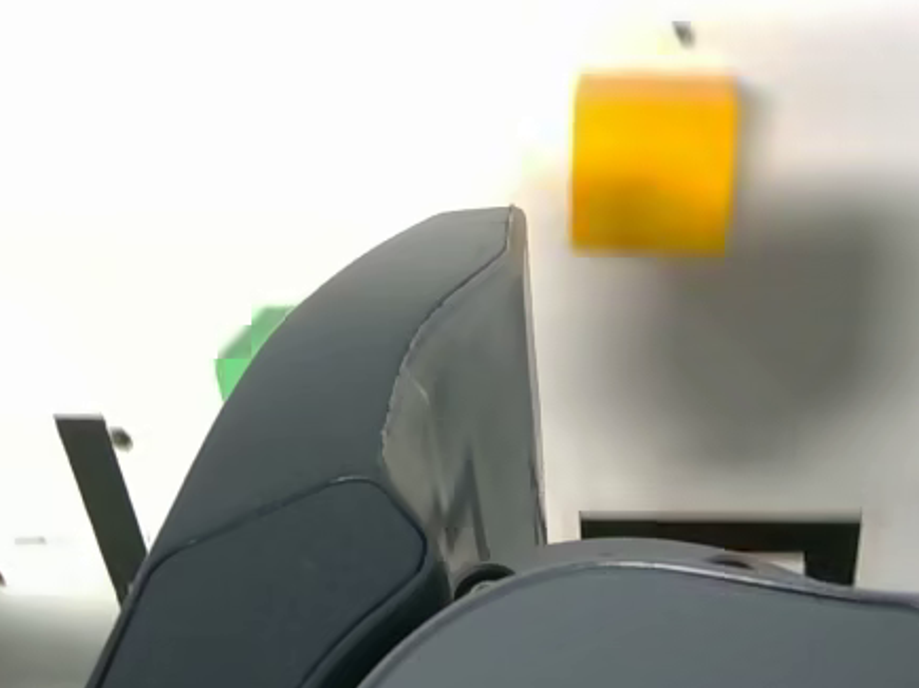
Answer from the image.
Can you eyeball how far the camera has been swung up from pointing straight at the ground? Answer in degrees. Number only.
28

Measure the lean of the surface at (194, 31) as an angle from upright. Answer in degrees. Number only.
90

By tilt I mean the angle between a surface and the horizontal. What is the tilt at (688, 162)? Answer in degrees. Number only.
6

